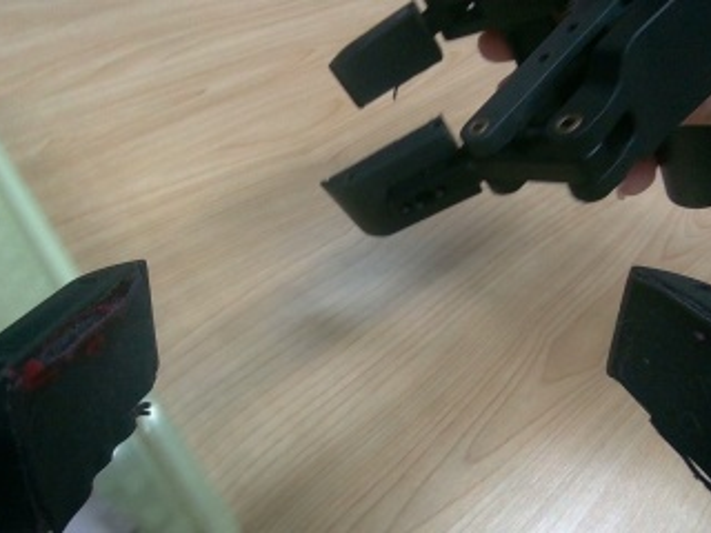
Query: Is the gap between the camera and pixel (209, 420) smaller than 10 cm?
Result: No
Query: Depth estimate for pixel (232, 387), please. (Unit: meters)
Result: 0.213 m
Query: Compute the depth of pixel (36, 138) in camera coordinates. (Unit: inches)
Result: 11.2 in
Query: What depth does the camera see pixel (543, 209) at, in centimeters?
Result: 30.8 cm
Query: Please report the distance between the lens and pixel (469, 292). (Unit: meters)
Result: 0.263 m
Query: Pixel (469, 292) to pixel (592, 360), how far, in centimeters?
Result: 6.9 cm
